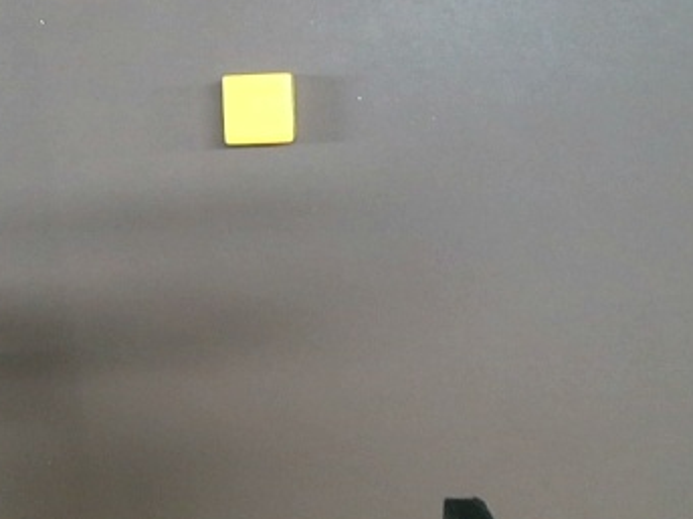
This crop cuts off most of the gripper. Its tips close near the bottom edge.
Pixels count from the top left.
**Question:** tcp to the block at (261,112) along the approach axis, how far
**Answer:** 43.4 centimetres

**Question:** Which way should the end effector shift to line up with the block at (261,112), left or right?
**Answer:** right

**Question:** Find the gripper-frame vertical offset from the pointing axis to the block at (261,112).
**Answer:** up: 9.8 centimetres

